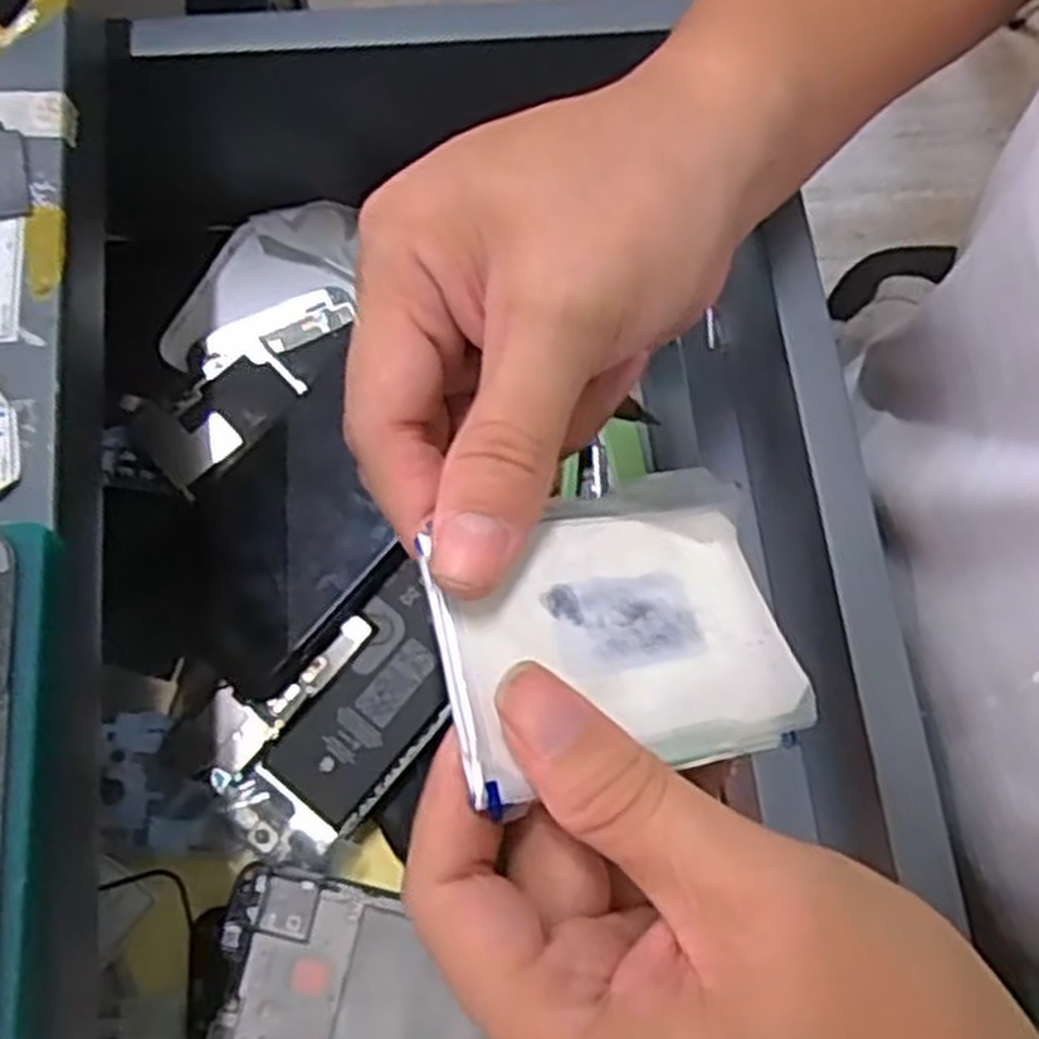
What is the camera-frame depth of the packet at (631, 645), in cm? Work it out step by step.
Opposite edges: (445, 683), (765, 600)
Real size across the line of sight ≈ 7.7 cm
Size in the image = √((765 − 445)² + (683 − 600)²) = 331 px
Focal length ≈ 1010 px
Distance from the camera = focal length × real size / size in the image = 1010 × 7.7 / 331 = 23.5 cm
